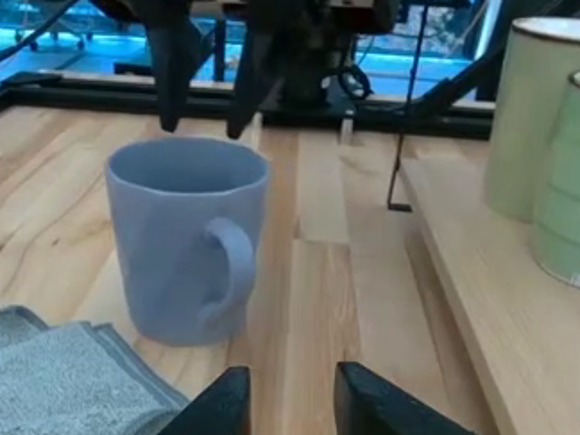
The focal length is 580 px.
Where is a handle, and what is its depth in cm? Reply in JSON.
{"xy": [224, 231], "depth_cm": 28.3}
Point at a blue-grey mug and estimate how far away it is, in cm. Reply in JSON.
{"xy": [178, 172], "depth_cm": 35.4}
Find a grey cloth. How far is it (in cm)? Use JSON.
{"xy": [2, 425], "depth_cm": 24.3}
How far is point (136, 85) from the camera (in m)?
0.772
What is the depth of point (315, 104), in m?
0.716
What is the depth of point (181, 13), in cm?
34.0
